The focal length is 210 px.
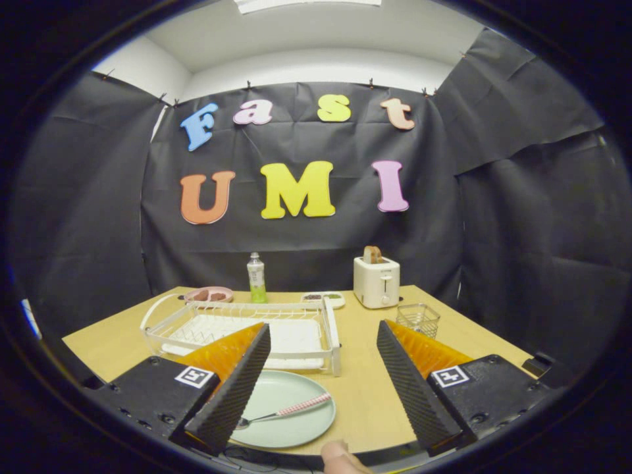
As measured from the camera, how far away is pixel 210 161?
3.102ft

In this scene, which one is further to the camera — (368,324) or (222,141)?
(222,141)

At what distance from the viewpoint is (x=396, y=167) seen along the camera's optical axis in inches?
38.18

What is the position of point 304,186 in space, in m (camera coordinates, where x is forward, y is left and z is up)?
(0.982, 0.056, 0.274)

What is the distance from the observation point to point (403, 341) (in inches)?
4.14

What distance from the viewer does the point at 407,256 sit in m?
0.978

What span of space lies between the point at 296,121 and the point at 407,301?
1.100m

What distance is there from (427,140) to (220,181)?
114.1cm

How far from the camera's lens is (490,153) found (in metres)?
0.606

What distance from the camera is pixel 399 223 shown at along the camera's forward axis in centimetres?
98.1

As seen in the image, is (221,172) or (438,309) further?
(221,172)

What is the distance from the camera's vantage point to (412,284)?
0.973 m

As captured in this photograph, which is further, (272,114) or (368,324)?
(272,114)

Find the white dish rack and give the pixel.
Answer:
(241, 326)

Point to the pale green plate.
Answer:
(294, 428)

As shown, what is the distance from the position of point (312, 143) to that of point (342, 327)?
3.098ft

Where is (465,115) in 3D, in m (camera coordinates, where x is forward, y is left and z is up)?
(0.689, -0.745, 0.727)

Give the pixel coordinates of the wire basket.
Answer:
(418, 318)

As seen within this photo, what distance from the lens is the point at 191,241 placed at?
3.059ft

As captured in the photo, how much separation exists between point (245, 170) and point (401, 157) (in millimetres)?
793
